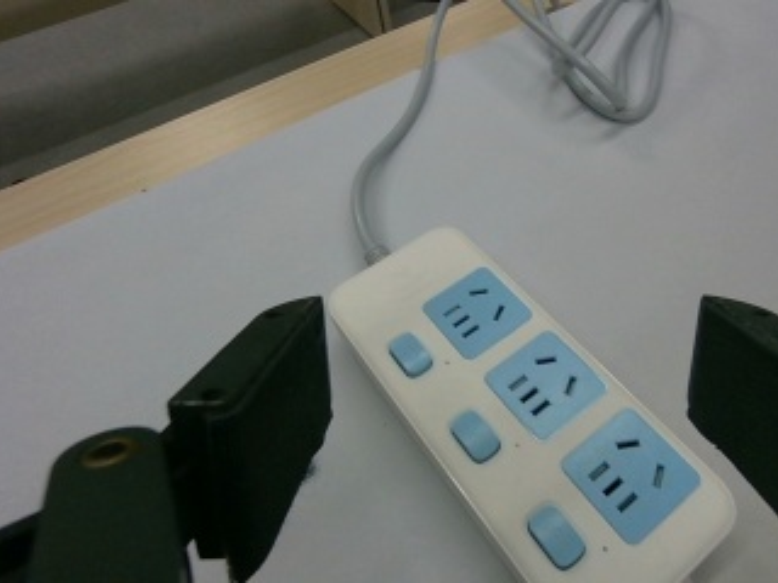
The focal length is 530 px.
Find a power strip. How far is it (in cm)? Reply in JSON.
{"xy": [599, 504], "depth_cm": 17.0}
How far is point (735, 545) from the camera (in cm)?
18.8
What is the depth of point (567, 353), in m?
0.203
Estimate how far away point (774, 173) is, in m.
0.301
